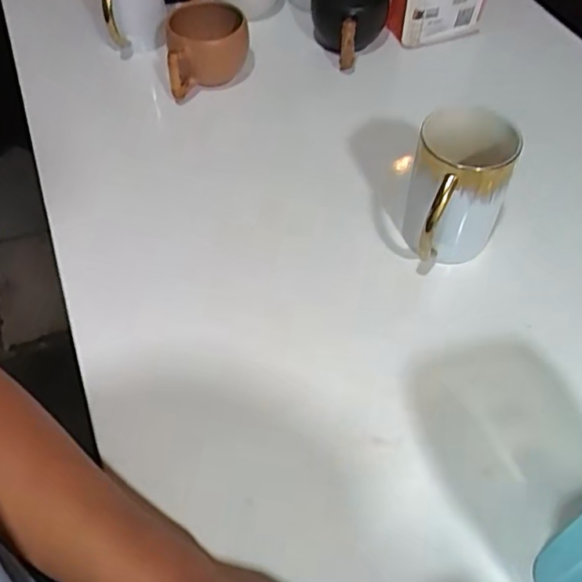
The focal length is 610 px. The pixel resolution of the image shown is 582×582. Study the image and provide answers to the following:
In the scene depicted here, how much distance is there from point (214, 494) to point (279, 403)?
0.251 ft

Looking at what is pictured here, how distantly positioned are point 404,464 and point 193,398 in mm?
150

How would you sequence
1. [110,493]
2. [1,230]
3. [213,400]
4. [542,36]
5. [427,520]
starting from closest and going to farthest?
[110,493]
[427,520]
[213,400]
[542,36]
[1,230]

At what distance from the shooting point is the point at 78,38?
0.77 m

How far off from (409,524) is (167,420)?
17.1 cm

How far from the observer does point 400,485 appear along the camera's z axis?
15.44 inches

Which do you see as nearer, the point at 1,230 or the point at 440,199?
the point at 440,199

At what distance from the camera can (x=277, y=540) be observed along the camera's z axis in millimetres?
372

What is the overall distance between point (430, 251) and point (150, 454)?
250 millimetres

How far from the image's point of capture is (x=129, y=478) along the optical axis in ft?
1.28

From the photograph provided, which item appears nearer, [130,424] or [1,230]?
[130,424]

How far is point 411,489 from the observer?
15.38 inches

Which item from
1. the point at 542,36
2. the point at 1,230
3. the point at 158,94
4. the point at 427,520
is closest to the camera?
the point at 427,520

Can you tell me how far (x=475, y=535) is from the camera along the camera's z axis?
37.3cm

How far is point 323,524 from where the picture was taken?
0.38m

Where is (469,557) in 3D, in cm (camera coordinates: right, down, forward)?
(10.7, 15.9, 36.6)

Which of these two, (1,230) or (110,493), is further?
(1,230)

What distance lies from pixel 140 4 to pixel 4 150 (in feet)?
4.31

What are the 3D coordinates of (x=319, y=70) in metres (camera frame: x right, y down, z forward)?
(0.031, -0.241, 0.667)

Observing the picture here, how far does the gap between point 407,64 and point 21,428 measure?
21.50 inches

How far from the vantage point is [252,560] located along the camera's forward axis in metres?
0.37

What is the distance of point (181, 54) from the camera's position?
1.884 ft

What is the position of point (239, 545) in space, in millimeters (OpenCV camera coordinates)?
(-31, 154, 371)
